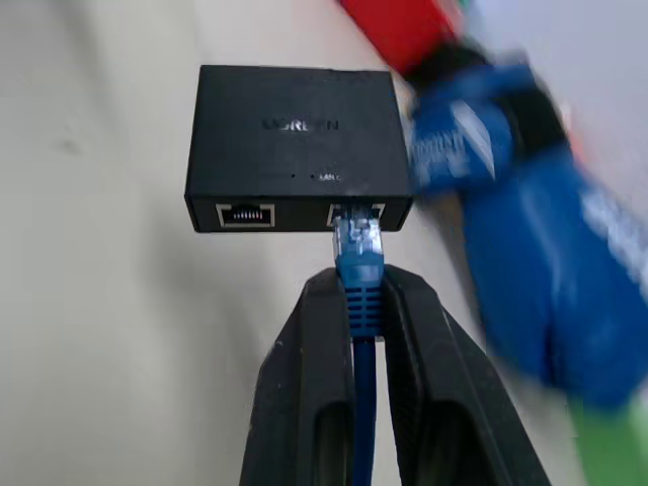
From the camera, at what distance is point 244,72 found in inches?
4.53

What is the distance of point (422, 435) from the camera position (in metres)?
0.06

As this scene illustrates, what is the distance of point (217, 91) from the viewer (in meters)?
0.11

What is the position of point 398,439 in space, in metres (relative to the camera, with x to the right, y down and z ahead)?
(0.015, 0.036, 0.073)

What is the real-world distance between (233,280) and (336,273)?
95 mm

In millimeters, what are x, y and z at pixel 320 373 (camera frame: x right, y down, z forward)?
(0, 20, 62)

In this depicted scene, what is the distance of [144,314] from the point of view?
0.482 feet

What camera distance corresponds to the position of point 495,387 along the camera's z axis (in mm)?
64

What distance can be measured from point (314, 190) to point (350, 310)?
3.2 cm

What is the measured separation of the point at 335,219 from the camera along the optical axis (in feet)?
0.35

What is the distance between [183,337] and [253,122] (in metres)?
0.09

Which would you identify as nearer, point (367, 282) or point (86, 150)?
point (367, 282)

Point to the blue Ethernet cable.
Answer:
(356, 244)

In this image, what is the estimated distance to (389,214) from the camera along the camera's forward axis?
107 mm

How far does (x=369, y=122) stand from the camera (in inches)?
4.35

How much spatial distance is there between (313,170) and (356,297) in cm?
3.6

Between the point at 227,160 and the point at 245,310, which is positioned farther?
the point at 245,310
